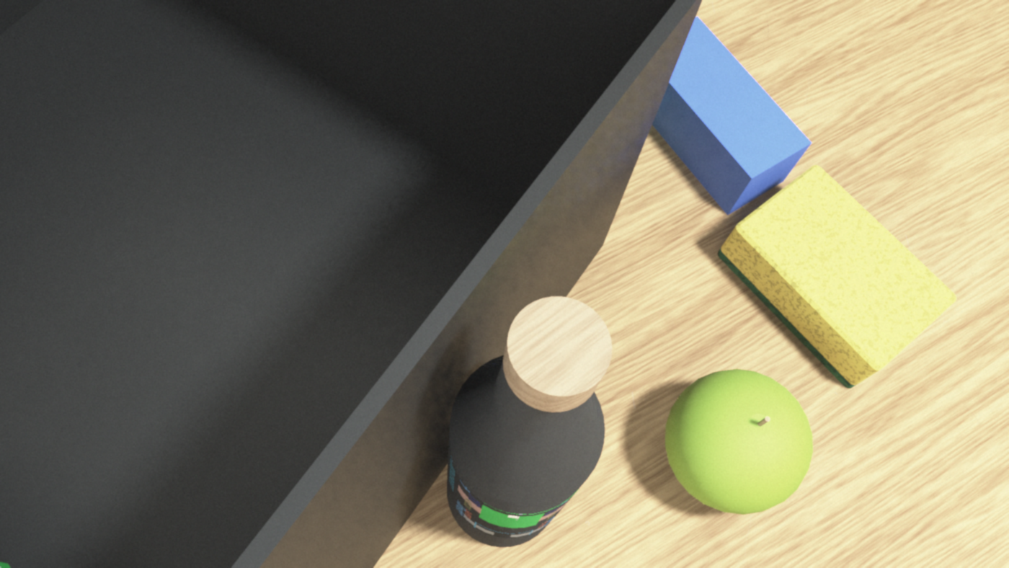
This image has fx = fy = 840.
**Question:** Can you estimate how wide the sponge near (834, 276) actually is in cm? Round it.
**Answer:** 11 cm.

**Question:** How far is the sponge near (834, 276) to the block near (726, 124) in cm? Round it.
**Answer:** 11 cm.

